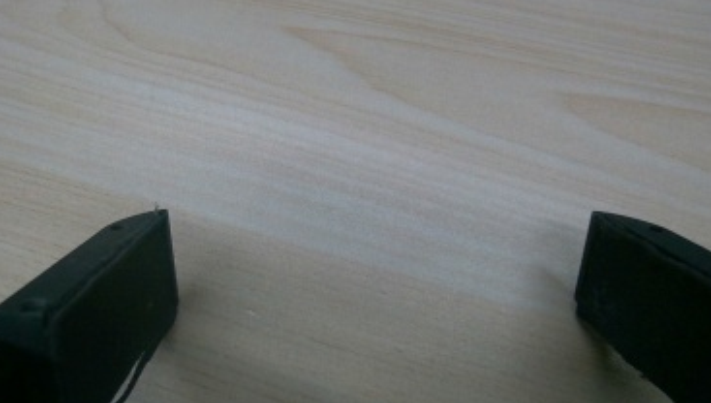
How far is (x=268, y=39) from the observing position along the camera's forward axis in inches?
5.29

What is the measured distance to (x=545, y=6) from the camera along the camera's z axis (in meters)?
0.146

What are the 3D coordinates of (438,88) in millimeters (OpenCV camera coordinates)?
(25, -34, 128)

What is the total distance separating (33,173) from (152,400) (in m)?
0.071

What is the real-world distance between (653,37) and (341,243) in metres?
0.124

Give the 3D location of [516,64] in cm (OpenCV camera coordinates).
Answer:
(5.0, -4.3, 13.3)

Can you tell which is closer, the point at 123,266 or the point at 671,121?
the point at 123,266

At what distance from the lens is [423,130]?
120 millimetres

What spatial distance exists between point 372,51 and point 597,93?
0.226 ft

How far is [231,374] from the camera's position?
90 mm

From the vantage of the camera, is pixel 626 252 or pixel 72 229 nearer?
pixel 626 252

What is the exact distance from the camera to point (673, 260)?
0.223 feet

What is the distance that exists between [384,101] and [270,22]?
5.0 centimetres

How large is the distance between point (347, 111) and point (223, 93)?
0.124 feet

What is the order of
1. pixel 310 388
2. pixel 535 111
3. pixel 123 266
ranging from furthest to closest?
1. pixel 535 111
2. pixel 310 388
3. pixel 123 266

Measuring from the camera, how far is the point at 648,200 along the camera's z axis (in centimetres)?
11.3

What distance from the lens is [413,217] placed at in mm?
108

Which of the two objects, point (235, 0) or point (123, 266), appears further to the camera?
point (235, 0)

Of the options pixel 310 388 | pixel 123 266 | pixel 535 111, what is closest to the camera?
pixel 123 266

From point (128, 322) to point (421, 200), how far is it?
0.072m

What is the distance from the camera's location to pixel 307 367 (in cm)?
9.1

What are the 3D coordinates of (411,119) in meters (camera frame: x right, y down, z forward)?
(0.016, -0.024, 0.122)

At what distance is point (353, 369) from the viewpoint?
9.1 cm
